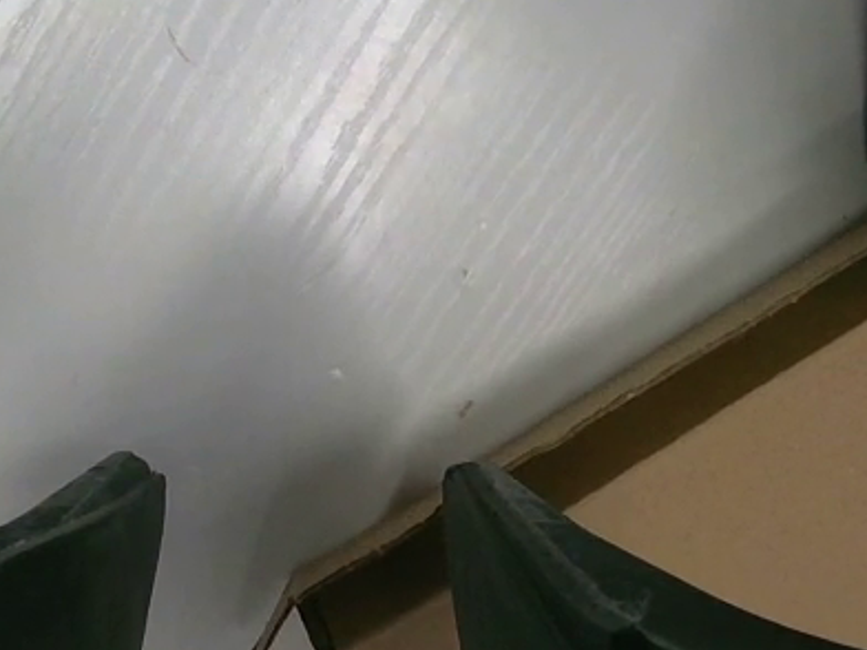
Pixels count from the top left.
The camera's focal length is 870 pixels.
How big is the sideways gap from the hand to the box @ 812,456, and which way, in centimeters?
9.5 centimeters to the right
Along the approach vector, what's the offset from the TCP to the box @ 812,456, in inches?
~0.3 inches
